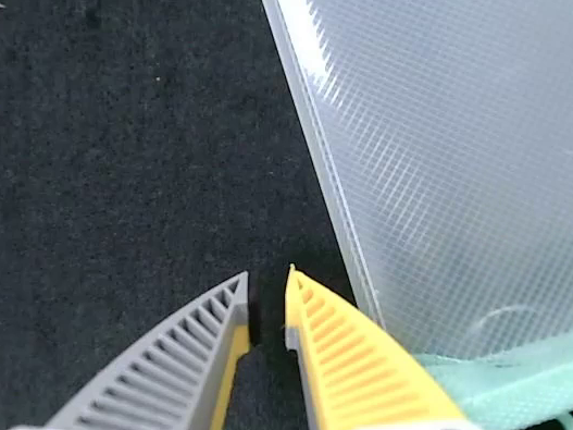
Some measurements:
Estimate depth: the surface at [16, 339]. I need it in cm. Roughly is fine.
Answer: 16 centimetres
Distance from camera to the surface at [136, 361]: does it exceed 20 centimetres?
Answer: no
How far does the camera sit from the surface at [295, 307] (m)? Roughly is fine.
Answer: 0.13 metres
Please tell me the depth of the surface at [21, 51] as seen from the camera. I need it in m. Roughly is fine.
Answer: 0.17 metres
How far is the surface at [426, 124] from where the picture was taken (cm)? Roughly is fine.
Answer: 15 centimetres
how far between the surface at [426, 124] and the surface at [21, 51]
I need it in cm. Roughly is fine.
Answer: 14 centimetres
